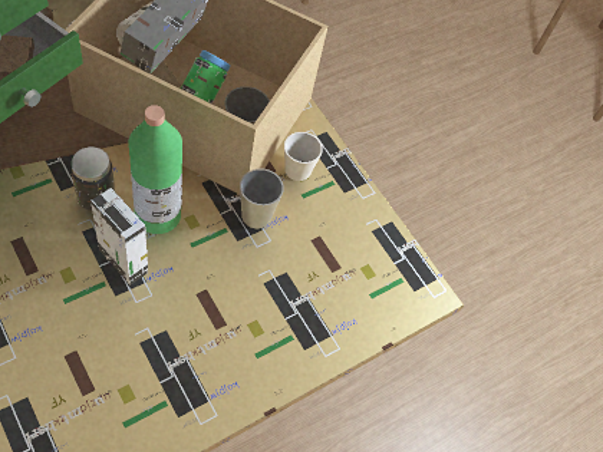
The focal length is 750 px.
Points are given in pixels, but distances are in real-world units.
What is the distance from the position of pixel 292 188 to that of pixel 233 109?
0.671ft

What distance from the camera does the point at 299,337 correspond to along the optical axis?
4.460 ft

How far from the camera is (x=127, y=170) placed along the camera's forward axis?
148.5 centimetres

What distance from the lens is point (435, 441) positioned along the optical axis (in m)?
2.210

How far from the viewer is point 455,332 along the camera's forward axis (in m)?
2.396

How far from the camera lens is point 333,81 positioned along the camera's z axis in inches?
112.48

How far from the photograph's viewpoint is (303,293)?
140.5 cm

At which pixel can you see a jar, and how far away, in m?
[91,174], 1.334 m

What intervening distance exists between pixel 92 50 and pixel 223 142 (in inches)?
11.19

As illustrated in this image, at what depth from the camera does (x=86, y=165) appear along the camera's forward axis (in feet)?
4.401

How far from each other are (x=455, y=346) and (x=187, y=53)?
1279 mm

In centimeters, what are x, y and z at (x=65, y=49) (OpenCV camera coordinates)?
(-37.7, -28.2, 119.4)

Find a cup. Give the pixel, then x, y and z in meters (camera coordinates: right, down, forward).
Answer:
[260,192], at (-0.079, -0.064, 1.457)

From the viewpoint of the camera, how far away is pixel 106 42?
1.507 metres

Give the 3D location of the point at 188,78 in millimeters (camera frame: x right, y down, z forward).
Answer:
(-219, -287, 1451)

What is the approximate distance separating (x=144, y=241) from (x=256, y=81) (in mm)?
531
